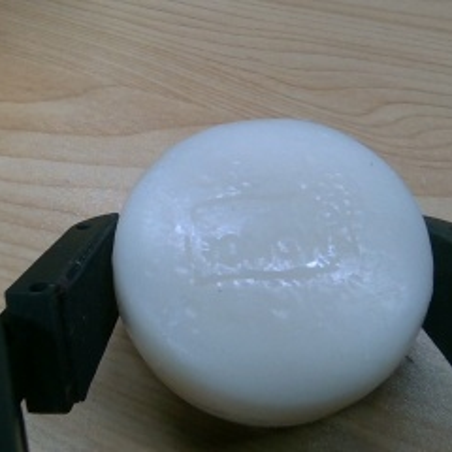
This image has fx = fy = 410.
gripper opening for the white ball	2.3in.
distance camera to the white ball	2.9in.
